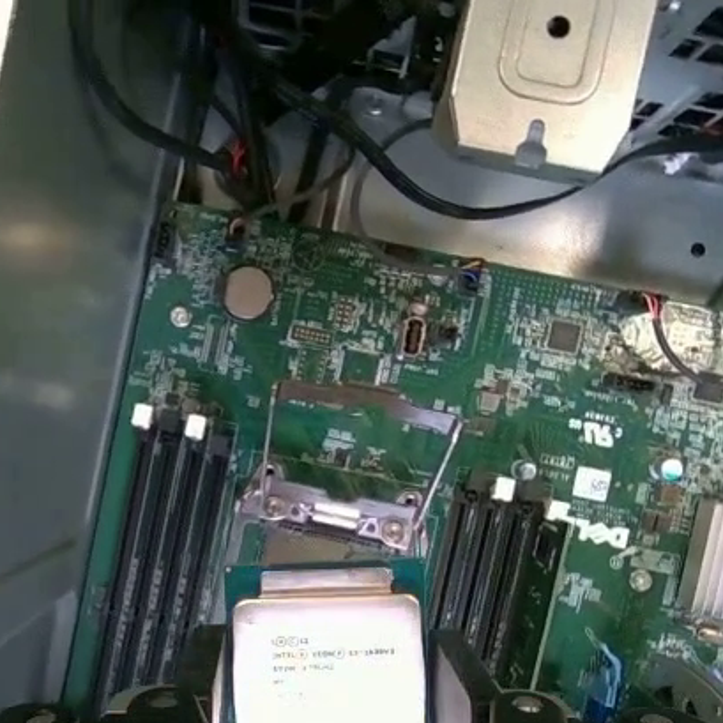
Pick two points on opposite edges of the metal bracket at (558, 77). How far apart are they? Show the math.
Physical span ~ 4.8 cm
Opposite edges: (455, 58), (634, 92)
Span in the image = sqrt((634 - 455)**2 + (92 - 58)**2) = 182 px
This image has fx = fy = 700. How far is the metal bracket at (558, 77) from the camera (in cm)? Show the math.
Depth = focal length * physical span / span in the image = 700 * 4.8 / 182 = 18.5 cm
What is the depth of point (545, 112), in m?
0.183
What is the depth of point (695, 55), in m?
0.212
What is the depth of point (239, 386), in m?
0.274
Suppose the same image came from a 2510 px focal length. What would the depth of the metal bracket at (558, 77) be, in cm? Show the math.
Depth = focal length * physical span / span in the image = 2510 * 4.8 / 182 = 66.2 cm
